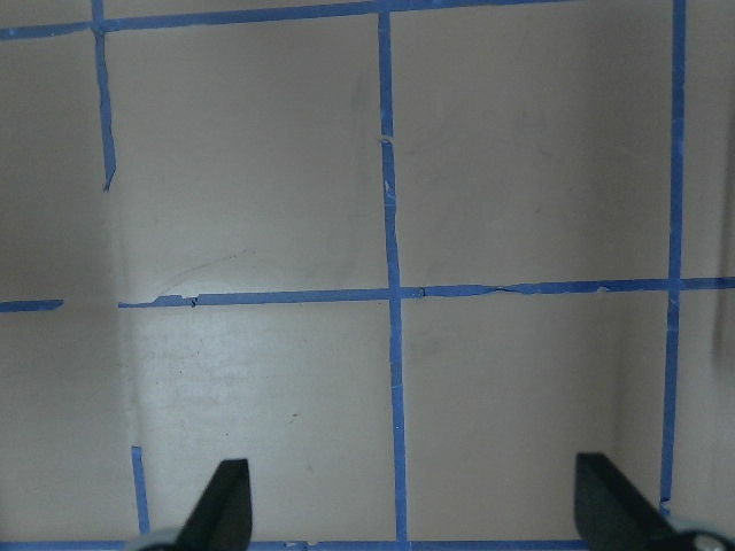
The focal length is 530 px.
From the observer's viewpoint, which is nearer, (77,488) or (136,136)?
(136,136)

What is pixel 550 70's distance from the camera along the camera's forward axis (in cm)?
43.0

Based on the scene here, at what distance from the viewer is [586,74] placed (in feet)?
1.407

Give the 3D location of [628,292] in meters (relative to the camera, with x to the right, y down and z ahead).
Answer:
(0.216, 0.017, 0.451)

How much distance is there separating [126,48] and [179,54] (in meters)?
0.046

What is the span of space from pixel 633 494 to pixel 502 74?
0.379 meters

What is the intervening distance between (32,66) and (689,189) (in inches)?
22.21

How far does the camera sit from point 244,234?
0.462m

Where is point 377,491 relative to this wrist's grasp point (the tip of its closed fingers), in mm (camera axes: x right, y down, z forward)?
(-8, 142, 328)

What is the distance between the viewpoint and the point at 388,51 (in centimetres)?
43.5

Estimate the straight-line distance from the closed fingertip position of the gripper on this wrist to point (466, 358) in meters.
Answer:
0.315

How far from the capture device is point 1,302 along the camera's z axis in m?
0.483

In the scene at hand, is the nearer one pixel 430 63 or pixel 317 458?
pixel 430 63

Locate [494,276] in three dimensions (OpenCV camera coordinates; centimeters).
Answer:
(10.3, 0.4, 45.5)

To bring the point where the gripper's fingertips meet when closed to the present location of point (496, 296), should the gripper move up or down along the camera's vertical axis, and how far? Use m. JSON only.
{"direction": "up", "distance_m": 0.039}

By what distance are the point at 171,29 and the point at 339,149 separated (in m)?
0.172

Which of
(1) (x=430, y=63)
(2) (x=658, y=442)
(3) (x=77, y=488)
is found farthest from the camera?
(3) (x=77, y=488)

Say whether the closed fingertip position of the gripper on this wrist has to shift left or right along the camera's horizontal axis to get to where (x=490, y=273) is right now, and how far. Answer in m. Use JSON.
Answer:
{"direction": "right", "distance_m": 0.089}

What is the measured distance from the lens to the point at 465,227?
0.451 meters

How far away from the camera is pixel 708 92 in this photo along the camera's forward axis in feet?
1.396

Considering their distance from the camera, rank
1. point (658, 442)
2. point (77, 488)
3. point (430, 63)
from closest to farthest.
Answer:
point (430, 63)
point (658, 442)
point (77, 488)

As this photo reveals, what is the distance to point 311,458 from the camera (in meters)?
0.487

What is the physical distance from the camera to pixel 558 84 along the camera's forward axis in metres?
0.431

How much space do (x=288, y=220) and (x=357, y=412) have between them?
0.182 m

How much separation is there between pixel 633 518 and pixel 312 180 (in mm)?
379

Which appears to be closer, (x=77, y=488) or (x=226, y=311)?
(x=226, y=311)

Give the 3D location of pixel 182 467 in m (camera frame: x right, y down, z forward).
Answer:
(-0.180, 0.183, 0.495)
